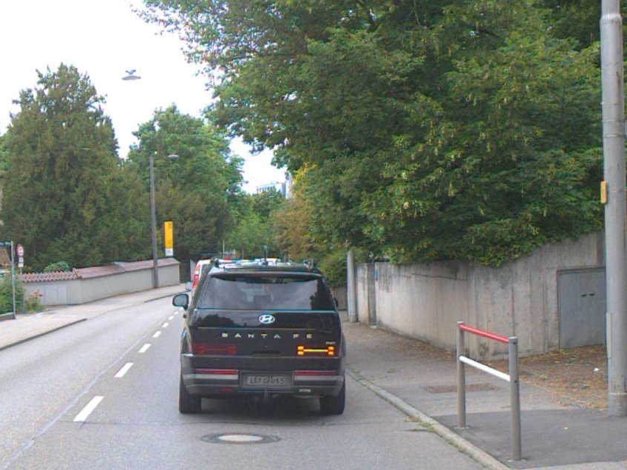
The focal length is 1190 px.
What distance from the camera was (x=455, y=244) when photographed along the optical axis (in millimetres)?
19191

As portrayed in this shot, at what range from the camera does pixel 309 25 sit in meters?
21.0

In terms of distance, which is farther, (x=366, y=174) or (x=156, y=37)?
(x=156, y=37)

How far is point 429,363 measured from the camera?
19819mm

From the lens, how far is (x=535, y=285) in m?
19.3

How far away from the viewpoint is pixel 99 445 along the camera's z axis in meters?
11.1

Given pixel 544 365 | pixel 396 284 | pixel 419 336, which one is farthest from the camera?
pixel 396 284

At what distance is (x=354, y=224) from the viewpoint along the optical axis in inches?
836

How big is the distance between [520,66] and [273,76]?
22.0 ft

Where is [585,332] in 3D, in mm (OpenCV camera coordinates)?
(4483, 1552, 20046)

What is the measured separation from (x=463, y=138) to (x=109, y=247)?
183ft

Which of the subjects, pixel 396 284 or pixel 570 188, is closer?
pixel 570 188

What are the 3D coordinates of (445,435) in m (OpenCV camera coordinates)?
(1.29, 1.89, 11.83)

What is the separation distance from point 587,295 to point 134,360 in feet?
27.3

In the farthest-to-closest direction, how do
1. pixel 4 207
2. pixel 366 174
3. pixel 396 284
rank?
pixel 4 207
pixel 396 284
pixel 366 174

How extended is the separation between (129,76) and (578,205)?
1704 centimetres

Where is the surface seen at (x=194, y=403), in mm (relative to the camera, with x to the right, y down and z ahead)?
(-1288, 1743, 12869)

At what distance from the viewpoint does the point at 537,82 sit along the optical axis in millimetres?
18406

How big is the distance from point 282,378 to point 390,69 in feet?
24.8

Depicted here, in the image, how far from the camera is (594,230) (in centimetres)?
2010

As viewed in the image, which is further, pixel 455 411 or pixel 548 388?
pixel 548 388

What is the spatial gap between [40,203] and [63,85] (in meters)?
7.23

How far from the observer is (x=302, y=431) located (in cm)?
1246
